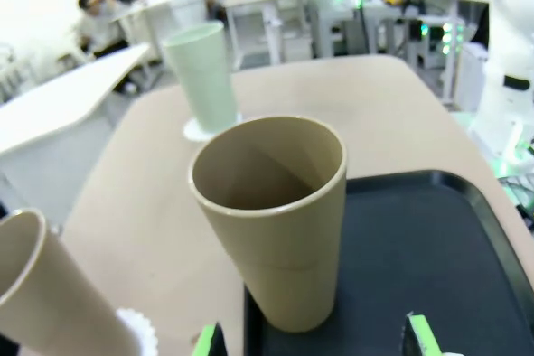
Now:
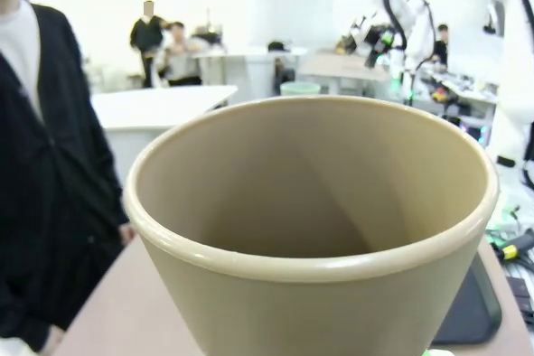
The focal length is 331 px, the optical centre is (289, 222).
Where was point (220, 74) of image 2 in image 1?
[146, 29]
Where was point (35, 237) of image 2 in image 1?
out of view
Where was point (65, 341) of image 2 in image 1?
out of view
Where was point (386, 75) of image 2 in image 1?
out of view
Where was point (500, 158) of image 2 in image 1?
[507, 79]
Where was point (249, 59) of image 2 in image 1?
[174, 3]
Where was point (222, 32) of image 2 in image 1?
out of view
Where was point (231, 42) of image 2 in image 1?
out of view
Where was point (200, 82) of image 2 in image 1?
[126, 45]
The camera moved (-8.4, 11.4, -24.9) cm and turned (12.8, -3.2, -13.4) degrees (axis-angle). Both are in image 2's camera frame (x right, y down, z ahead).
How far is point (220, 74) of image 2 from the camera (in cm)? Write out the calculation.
In image 1: (146, 29)
Lens distortion: too large to triangulate
Estimated depth ~ 357.7 cm
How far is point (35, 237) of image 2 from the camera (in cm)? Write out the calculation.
In image 1: out of view, so can't triangulate
Estimated depth ~ 46.2 cm
